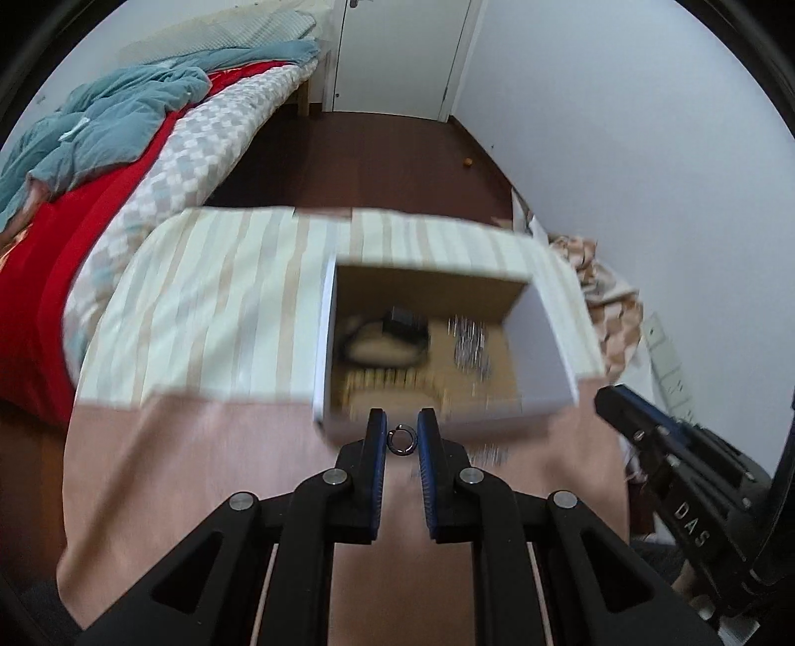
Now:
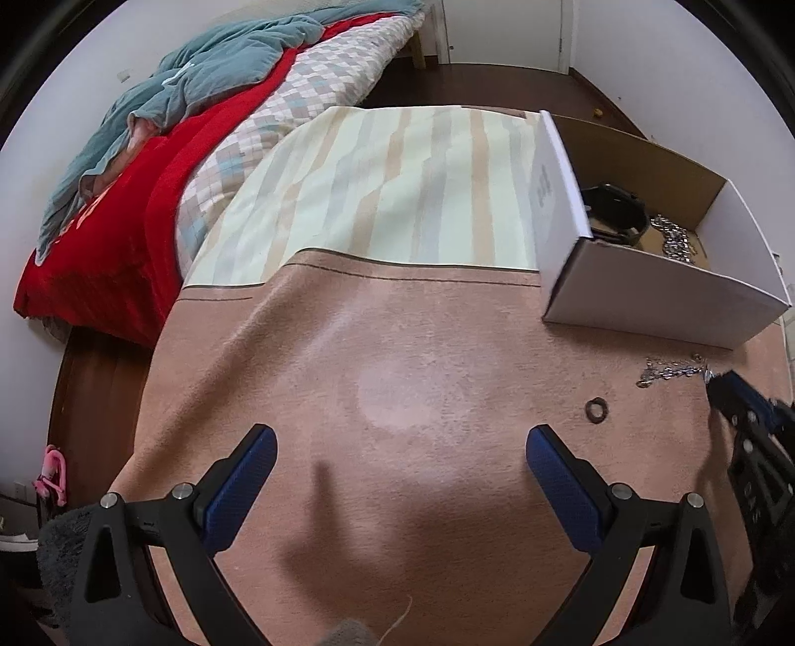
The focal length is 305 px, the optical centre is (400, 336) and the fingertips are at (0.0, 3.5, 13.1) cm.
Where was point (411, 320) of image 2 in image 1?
[232, 440]
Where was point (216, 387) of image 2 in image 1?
[117, 491]
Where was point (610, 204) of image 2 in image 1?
[397, 327]
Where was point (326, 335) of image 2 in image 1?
[180, 453]
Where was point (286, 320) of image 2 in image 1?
[153, 442]
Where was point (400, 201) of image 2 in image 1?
[221, 341]
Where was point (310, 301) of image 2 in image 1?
[166, 428]
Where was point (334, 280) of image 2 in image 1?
[179, 412]
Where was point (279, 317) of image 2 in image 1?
[147, 441]
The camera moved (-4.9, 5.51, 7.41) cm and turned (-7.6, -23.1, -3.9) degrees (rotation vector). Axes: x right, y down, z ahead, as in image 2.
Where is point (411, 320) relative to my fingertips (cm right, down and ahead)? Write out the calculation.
Same point in image 1: (232, 440)
Lens distortion: too large to triangulate
Estimated depth ≈ 17.0 cm
Right of the camera = (x - centre x) × depth / focal length = (411 - 400) × 17.0 / 305 = 0.6 cm
Down from the camera = (y - centre y) × depth / focal length = (320 - 336) × 17.0 / 305 = -0.9 cm
From the fingertips = (right, down, depth) - fingertips = (0.6, -0.9, 17.0) - (0.0, 3.5, 13.1) = (0.6, -4.4, 3.9) cm
Between the fingers? no
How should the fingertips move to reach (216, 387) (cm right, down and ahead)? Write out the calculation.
Same point in image 1: (117, 491)
Lens distortion: too large to triangulate
Estimated depth ≈ 15.5 cm
Right of the camera ≈ -10.8 cm
Down from the camera ≈ 3.0 cm
From the fingertips = (right, down, depth) - fingertips = (-10.8, 3.0, 15.5) - (0.0, 3.5, 13.1) = (-10.8, -0.5, 2.4) cm
Between the fingers? no
